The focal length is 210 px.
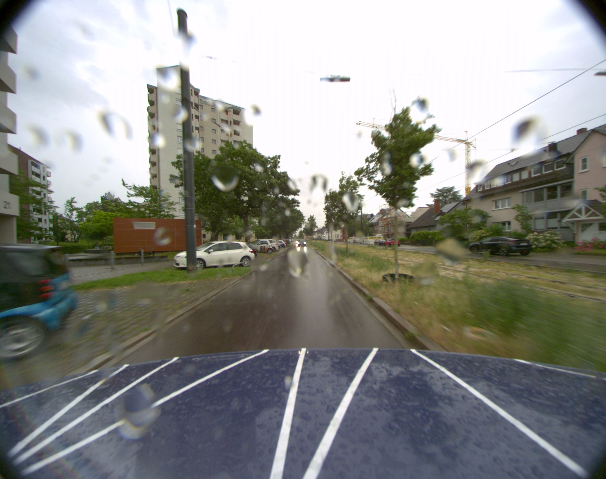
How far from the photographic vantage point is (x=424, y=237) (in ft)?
118

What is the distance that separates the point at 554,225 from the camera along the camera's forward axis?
66.7 feet

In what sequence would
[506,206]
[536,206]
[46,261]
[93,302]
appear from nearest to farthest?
[46,261]
[93,302]
[536,206]
[506,206]

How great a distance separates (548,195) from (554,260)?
48.4 feet

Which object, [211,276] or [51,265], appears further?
[211,276]

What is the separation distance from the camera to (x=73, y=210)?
256 feet

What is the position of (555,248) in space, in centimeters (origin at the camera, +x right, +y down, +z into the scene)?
(2161, 61, 1832)

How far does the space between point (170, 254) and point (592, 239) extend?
34.9 m

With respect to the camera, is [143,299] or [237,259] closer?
[143,299]

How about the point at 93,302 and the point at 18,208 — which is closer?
the point at 93,302

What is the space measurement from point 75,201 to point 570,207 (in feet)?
413

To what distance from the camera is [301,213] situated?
45.1 metres

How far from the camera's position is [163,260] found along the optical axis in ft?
48.0

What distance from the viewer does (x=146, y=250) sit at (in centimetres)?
2123

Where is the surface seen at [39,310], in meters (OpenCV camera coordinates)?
(-3.65, 0.94, 2.94)

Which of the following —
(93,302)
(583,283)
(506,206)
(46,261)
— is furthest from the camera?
(506,206)

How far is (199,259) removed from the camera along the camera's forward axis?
35.2 ft

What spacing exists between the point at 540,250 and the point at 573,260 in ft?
18.2

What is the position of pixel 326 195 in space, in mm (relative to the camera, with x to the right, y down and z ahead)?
(2086, -4396, 20271)

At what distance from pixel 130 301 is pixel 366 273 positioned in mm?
7600

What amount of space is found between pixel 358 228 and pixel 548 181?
50.2 m

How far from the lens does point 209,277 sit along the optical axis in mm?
8908

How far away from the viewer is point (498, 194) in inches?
1044
